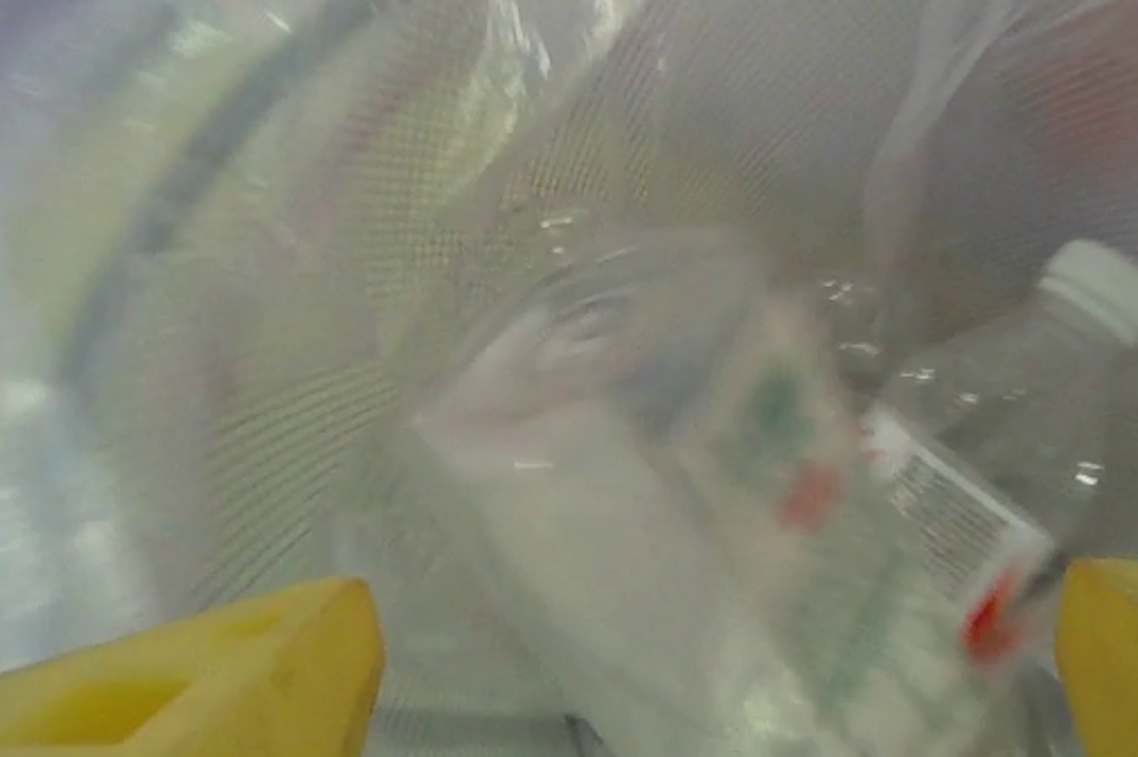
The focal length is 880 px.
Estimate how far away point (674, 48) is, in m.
0.215
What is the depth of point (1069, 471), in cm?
25.0
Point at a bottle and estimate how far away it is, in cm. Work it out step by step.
Pixel: (988, 431)
Endpoints: (929, 571), (1076, 242)
Apparent size = √((1076 − 929)² + (571 − 242)²) = 360 px
True size ≈ 9.8 cm
Distance from the camera = focal length × true size ÷ apparent size = 880 × 9.8 ÷ 360 = 24.0 cm
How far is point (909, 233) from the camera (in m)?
0.283
